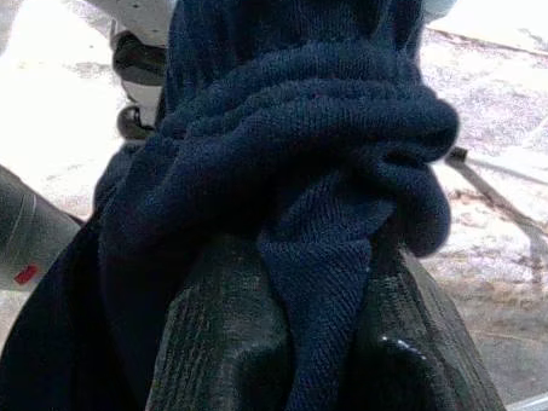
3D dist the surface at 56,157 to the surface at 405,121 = 89 cm.
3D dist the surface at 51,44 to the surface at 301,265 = 100 cm.
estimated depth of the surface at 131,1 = 41 cm.
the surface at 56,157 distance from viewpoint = 86 cm.
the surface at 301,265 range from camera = 6 cm.
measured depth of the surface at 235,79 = 8 cm.
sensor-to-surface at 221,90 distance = 8 cm.
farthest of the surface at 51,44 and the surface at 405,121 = The surface at 51,44.
